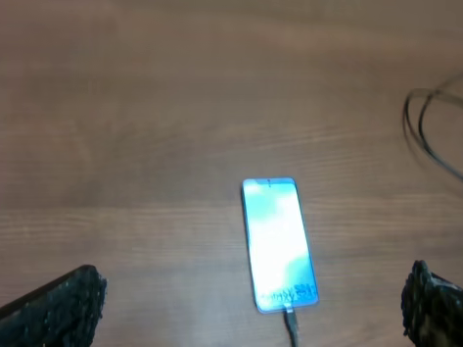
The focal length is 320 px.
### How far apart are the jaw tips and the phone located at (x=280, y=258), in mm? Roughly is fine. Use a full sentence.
The phone located at (x=280, y=258) is located 298 mm from the end effector's fingertips.

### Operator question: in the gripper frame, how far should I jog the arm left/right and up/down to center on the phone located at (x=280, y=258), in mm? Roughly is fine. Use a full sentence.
Aligning the claw with the phone located at (x=280, y=258) in the gripper's frame takes 27 mm to the right and 191 mm down.

